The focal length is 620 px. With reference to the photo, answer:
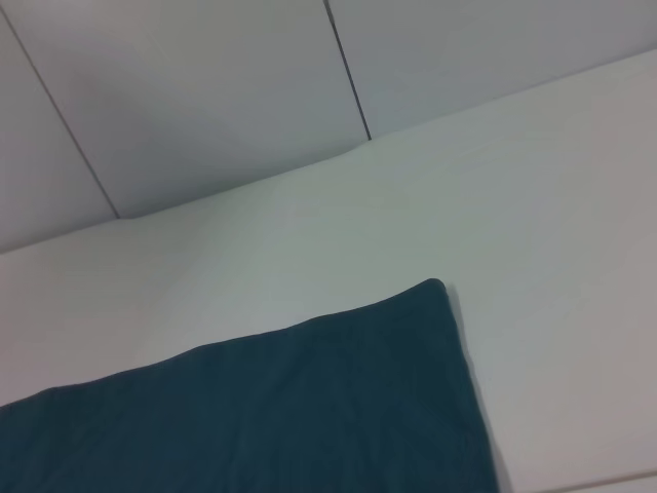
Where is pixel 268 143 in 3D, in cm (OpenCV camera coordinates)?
(-8.9, -14.2, 83.6)

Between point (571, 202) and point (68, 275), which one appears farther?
point (68, 275)

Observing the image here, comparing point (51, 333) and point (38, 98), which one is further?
point (38, 98)

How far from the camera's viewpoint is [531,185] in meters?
0.589

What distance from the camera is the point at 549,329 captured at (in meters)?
0.412

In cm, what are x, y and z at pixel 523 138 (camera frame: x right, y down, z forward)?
(20.8, -12.2, 68.9)

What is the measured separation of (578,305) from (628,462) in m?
0.132

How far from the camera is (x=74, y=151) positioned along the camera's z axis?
0.868 meters

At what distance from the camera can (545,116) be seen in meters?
0.718

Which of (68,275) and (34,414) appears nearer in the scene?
(34,414)

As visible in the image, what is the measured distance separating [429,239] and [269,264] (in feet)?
0.551

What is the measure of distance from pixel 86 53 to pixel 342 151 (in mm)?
347

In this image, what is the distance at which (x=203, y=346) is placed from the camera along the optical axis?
0.531 meters

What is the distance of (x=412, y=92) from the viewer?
31.00 inches

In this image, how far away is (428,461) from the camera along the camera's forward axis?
350mm

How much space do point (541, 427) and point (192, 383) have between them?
0.268 metres

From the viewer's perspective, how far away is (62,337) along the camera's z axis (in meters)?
0.645

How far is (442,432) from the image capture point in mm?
365

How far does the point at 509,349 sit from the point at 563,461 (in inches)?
3.72

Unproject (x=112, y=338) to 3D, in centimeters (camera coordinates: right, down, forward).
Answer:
(-21.5, 8.6, 60.6)

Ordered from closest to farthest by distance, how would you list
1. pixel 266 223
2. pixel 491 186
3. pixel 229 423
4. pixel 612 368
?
pixel 612 368 → pixel 229 423 → pixel 491 186 → pixel 266 223

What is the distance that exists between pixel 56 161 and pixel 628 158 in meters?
0.725

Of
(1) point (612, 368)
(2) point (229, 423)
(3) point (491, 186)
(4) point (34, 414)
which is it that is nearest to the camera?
(1) point (612, 368)
